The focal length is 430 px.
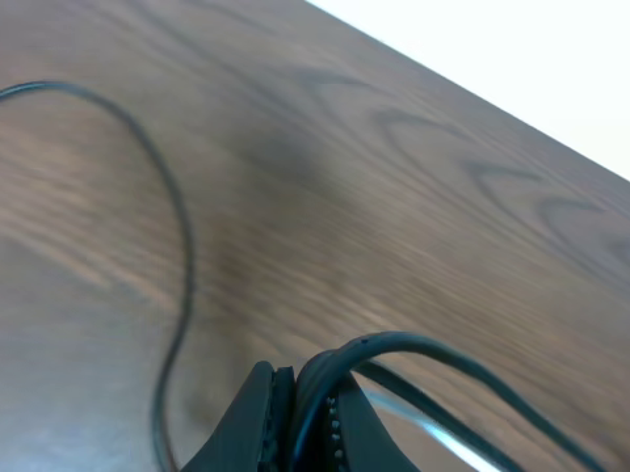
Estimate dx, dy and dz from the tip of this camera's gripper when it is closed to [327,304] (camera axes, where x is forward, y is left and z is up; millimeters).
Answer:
(253, -14, -22)

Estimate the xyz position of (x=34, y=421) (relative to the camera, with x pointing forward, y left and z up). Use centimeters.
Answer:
(25.6, 17.5, -11.6)

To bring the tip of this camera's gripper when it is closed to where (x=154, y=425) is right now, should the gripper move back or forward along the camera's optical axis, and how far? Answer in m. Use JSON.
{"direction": "forward", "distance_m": 0.184}

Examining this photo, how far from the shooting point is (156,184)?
33.1 cm

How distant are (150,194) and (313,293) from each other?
150 mm

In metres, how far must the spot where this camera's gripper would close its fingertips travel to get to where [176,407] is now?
0.228

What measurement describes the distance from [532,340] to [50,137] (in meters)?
0.452

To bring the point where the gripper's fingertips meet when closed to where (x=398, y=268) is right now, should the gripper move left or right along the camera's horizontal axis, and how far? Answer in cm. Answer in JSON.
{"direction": "right", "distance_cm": 7.8}

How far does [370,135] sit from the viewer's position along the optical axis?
421 mm

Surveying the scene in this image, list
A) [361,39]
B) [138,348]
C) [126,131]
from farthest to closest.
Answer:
[361,39], [126,131], [138,348]

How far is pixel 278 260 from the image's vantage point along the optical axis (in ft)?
1.134

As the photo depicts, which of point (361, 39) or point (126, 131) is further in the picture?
point (361, 39)

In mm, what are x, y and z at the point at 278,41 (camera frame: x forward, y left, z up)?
(418, 36, 192)

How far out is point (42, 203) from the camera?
29.7 centimetres

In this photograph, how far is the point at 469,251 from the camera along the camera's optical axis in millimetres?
417

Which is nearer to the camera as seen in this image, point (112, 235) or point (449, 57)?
point (112, 235)

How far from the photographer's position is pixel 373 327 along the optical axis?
0.356 metres

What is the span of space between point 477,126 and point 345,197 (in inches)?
7.69

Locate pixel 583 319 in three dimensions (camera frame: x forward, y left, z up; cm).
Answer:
(44.0, -27.3, -8.5)

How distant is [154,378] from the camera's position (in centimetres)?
28.7

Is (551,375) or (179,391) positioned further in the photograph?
(551,375)

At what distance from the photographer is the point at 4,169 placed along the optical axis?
29.5 cm

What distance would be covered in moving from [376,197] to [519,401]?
22.2 cm

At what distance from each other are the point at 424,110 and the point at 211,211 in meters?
0.256

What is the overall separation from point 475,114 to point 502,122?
36mm

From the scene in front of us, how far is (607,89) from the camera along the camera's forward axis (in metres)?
0.440

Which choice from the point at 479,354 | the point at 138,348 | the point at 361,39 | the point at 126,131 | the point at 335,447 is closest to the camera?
the point at 335,447
